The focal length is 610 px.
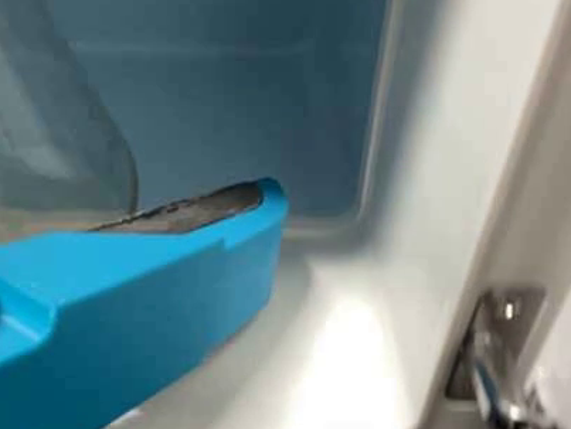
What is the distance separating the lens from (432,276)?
0.433 ft

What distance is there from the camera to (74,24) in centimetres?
28.6

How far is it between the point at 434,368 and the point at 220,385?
5.4 cm

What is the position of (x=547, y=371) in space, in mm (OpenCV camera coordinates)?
(46, 28, 112)

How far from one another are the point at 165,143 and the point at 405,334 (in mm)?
136

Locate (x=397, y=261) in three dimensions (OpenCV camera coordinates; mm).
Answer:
(29, 12, 161)

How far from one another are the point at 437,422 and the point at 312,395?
0.030 metres

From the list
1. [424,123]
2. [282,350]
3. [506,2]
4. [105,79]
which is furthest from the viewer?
[105,79]

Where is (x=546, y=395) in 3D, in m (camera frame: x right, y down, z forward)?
(0.046, 0.032, 0.112)

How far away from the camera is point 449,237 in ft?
0.403

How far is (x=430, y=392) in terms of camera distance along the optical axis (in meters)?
0.134

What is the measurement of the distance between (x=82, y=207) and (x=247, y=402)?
0.295 ft

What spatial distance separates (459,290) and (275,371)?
0.060m

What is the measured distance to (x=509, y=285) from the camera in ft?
0.375

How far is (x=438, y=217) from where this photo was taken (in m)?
0.130

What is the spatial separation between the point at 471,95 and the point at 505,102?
14mm

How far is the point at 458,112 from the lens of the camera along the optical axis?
0.395 ft

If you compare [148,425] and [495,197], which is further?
[148,425]

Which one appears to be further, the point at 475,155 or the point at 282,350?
the point at 282,350

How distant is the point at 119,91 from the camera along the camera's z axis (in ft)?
0.900

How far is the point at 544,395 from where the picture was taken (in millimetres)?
113

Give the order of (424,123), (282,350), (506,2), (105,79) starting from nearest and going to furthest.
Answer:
1. (506,2)
2. (424,123)
3. (282,350)
4. (105,79)

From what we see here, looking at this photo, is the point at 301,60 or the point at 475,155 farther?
the point at 301,60
